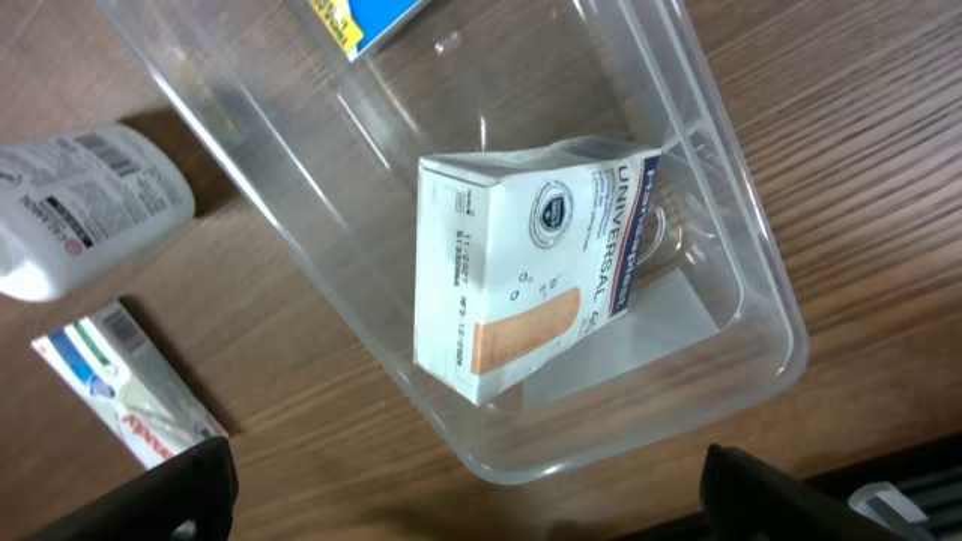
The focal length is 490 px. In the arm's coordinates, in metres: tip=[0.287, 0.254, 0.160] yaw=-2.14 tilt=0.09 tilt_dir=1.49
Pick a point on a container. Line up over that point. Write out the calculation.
Container: pixel (502, 74)
Where the gripper would land: (492, 295)
Offset right in the picture ≈ -0.003 m
Offset up in the picture ≈ 0.053 m
Picture right, in the arm's axes = (cos(yaw), sin(yaw)) = (cos(-2.14), sin(-2.14)) = (-0.539, -0.842)
Picture up, in the arm's axes = (-sin(yaw), cos(yaw)) = (0.842, -0.539)
Move = offset right × picture right + offset up × picture up = -0.003 × (-0.539, -0.842) + 0.053 × (0.842, -0.539) = (0.046, -0.026) m
Goal = tip + move = (0.287, 0.254) + (0.046, -0.026) = (0.333, 0.228) m
Distance to move = √(0.046² + (-0.026)²) = 0.053 m
Lined up to begin with (within 0.02 m)? 0.053 ≥ 0.02, so no
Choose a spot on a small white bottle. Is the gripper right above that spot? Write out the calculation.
Small white bottle: pixel (95, 190)
Where the gripper would land: (492, 295)
Offset right in the picture ≈ -0.173 m
Offset up in the picture ≈ 0.010 m
Picture right, in the arm's axes = (cos(yaw), sin(yaw)) = (cos(-2.14), sin(-2.14)) = (-0.539, -0.842)
Picture up, in the arm's axes = (-sin(yaw), cos(yaw)) = (0.842, -0.539)
Move = offset right × picture right + offset up × picture up = -0.173 × (-0.539, -0.842) + 0.010 × (0.842, -0.539) = (0.102, 0.140) m
Goal = tip + move = (0.287, 0.254) + (0.102, 0.140) = (0.389, 0.394) m
Distance to move = √(0.102² + 0.140²) = 0.173 m
Lined up (within 0.02 m)? 0.173 ≥ 0.02, so no
